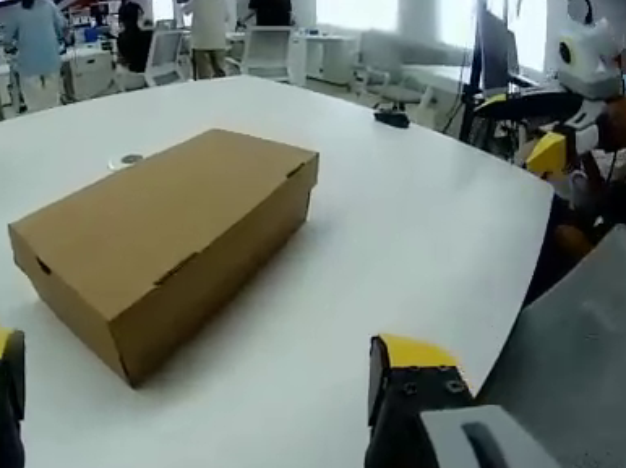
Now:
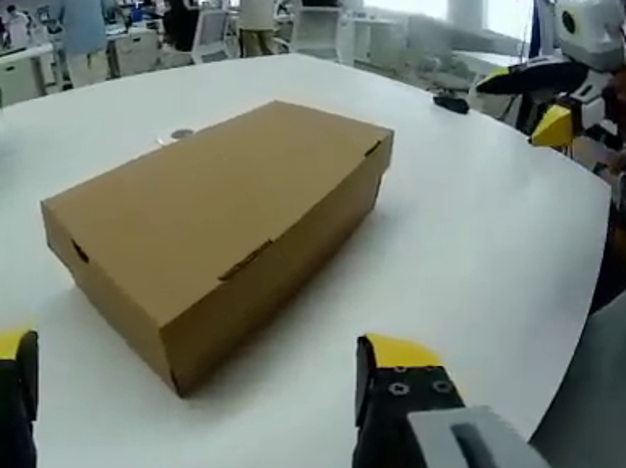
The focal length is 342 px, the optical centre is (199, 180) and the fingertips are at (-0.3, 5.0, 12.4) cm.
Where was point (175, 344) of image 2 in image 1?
[122, 337]
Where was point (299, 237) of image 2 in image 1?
[224, 249]
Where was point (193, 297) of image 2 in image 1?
[134, 297]
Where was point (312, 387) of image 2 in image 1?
[245, 377]
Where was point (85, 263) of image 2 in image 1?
[47, 275]
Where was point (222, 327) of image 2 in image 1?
[162, 325]
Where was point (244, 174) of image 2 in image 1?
[180, 197]
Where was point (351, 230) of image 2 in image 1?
[283, 240]
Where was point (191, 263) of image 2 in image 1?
[136, 271]
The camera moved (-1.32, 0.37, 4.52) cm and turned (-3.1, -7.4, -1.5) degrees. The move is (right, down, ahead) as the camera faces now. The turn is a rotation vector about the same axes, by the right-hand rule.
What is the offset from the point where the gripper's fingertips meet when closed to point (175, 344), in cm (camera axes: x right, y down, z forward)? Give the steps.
Same point in image 1: (122, 337)
Lens distortion: too large to triangulate
Estimated depth: about 15.9 cm
Right of the camera: about -1.2 cm
Down from the camera: about 8.3 cm
From the fingertips = (right, down, depth) - fingertips = (-1.2, 8.3, 15.9) - (-0.3, 5.0, 12.4) = (-0.9, 3.3, 3.5) cm
If I closed now, would that point be between the fingertips? no
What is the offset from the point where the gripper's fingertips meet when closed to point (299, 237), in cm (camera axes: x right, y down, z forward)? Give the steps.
Same point in image 1: (224, 249)
Lens distortion: too large to triangulate
Estimated depth: about 21.4 cm
Right of the camera: about 6.5 cm
Down from the camera: about 3.7 cm
From the fingertips = (right, down, depth) - fingertips = (6.5, 3.7, 21.4) - (-0.3, 5.0, 12.4) = (6.8, -1.3, 9.0) cm
If I closed now, would that point be between the fingertips? no
